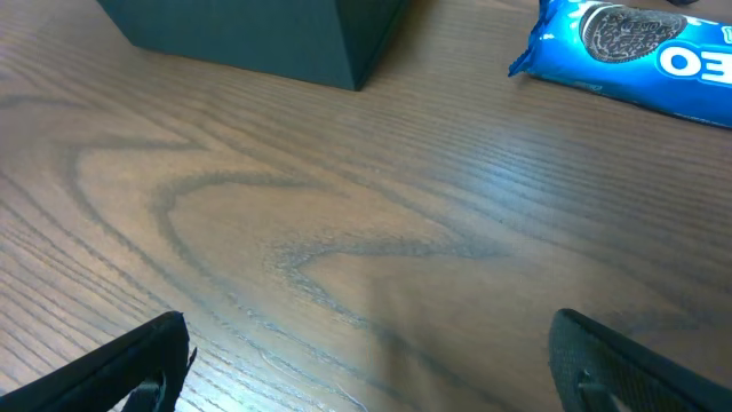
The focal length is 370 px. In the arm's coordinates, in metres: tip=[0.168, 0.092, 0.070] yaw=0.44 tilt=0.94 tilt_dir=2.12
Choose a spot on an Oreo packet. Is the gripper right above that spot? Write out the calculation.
Oreo packet: pixel (646, 56)
Where the gripper would land: (390, 370)
Gap right in the picture ≈ 0.137 m
Gap up in the picture ≈ 0.140 m
Picture right, in the arm's axes = (cos(yaw), sin(yaw)) = (cos(0.44), sin(0.44)) = (0.905, 0.426)
Picture up, in the arm's axes = (-sin(yaw), cos(yaw)) = (-0.426, 0.905)
Move = gap right × picture right + gap up × picture up = 0.137 × (0.905, 0.426) + 0.140 × (-0.426, 0.905) = (0.064, 0.185) m
Target = tip + move = (0.168, 0.092) + (0.064, 0.185) = (0.232, 0.277) m
Length of the move = √(0.064² + 0.185²) = 0.196 m
Lined up (within 0.02 m)? 0.196 ≥ 0.02, so no
